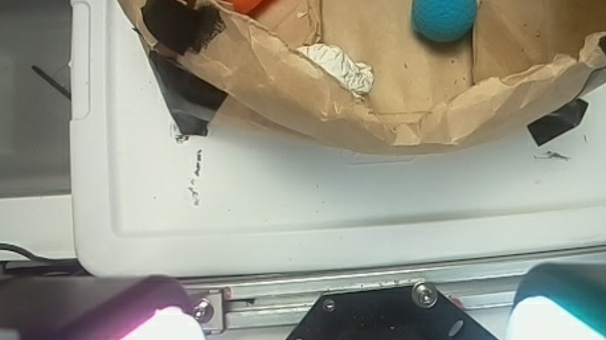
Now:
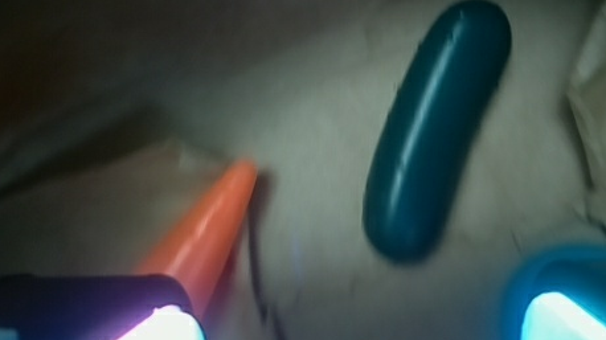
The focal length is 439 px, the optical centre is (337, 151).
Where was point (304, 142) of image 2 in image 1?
out of view
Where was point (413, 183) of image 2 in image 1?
out of view
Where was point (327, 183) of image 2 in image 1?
out of view
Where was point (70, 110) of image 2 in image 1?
out of view
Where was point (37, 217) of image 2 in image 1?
out of view
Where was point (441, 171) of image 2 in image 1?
out of view
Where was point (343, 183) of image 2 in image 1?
out of view
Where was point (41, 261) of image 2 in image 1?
out of view
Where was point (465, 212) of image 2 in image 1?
out of view
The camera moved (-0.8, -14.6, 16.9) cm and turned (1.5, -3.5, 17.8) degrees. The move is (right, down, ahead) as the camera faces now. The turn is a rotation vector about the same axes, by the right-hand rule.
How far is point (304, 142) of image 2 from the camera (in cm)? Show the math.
In image 1: out of view, so can't triangulate
Depth ≈ 13.1 cm
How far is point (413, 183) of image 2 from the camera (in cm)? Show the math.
In image 1: out of view, so can't triangulate
Depth ≈ 11.4 cm
